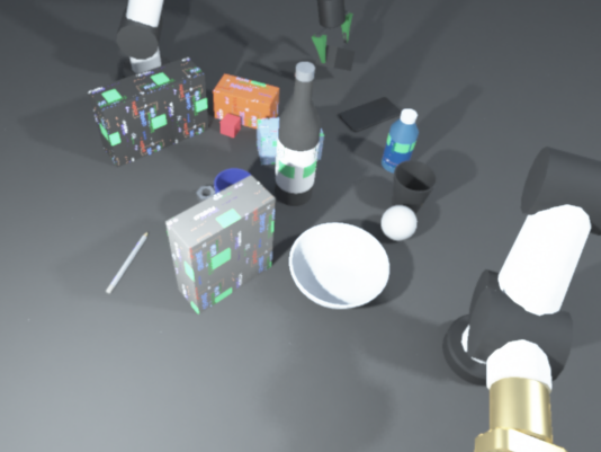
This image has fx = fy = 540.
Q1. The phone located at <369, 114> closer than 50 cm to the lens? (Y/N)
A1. N

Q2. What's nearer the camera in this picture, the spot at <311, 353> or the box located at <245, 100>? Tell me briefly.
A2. Closer: the spot at <311, 353>

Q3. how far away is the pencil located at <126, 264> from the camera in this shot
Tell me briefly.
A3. 94.7 cm or so.

